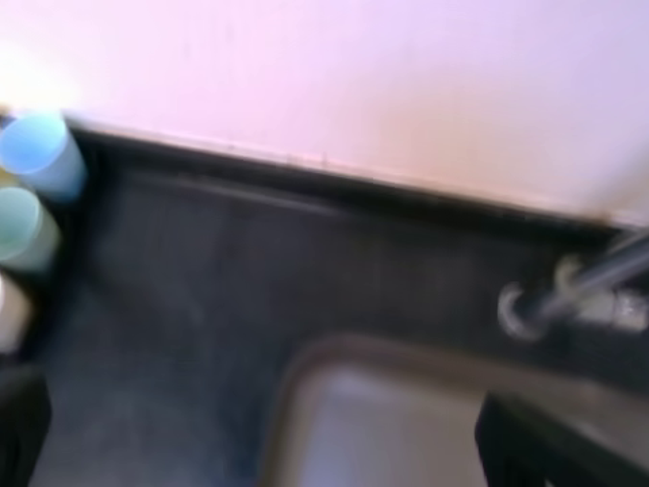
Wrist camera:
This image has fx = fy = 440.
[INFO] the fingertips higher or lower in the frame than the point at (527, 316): lower
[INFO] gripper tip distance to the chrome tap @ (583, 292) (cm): 35.3
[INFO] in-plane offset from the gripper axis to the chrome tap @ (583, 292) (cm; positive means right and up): (24.7, -11.8)
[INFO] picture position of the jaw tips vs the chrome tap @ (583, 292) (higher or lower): lower
